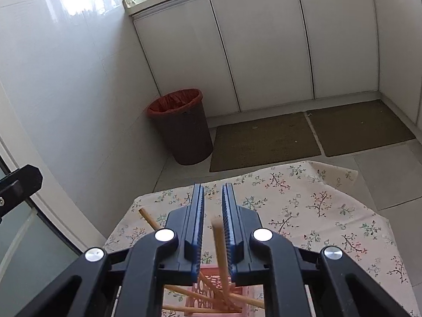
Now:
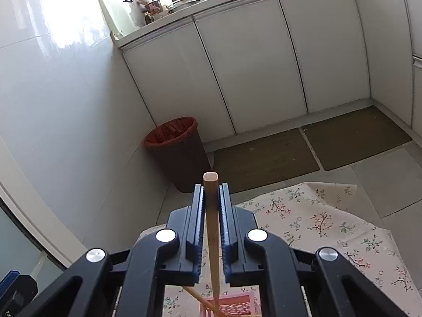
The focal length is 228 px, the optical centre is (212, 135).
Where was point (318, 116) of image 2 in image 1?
[324, 102]
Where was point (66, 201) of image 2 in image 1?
[63, 161]
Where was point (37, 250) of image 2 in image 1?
[28, 207]
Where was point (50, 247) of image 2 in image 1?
[41, 205]
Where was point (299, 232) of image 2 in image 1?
[298, 209]
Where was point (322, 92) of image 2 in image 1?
[330, 79]
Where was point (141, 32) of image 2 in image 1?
[154, 1]
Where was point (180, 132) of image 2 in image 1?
[184, 103]
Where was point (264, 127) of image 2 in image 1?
[269, 107]
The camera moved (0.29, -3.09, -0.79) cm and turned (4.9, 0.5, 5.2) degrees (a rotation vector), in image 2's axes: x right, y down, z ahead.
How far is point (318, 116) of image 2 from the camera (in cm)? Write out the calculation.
Same point in image 1: (324, 102)
Lens distortion: too large to triangulate
Estimated depth ≈ 113.1 cm
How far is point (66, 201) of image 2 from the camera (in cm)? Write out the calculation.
Same point in image 1: (63, 161)
Lens distortion: too large to triangulate
Estimated depth ≈ 52.8 cm
